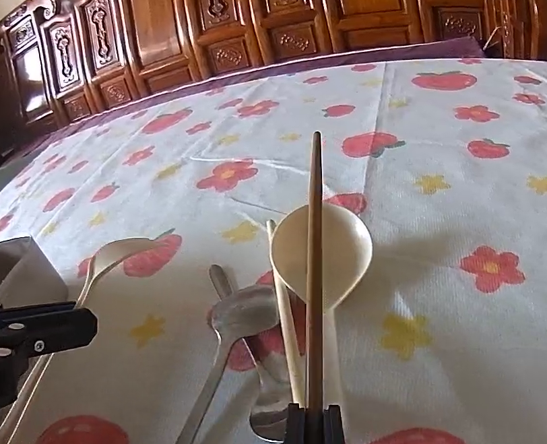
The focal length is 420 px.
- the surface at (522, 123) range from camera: 32.9 cm
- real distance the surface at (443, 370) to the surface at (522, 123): 27.9 cm
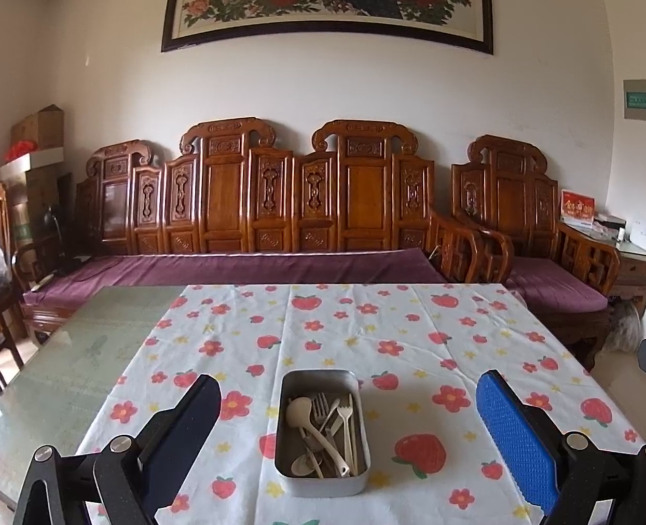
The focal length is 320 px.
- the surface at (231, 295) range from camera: 87.6 cm
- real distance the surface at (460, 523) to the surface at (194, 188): 168.1 cm
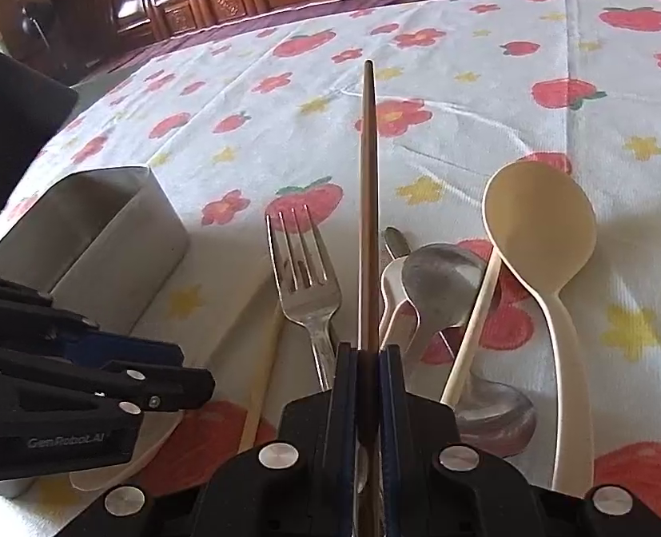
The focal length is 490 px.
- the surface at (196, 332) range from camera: 24.6 cm
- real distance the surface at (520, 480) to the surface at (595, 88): 32.0 cm
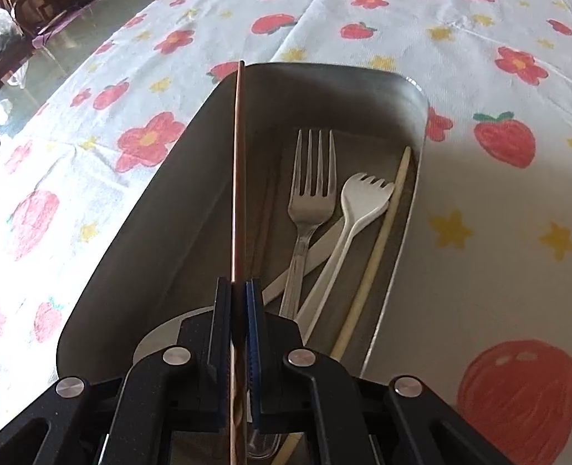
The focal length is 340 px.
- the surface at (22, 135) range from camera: 34.2 cm
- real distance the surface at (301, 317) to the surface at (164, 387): 9.0 cm
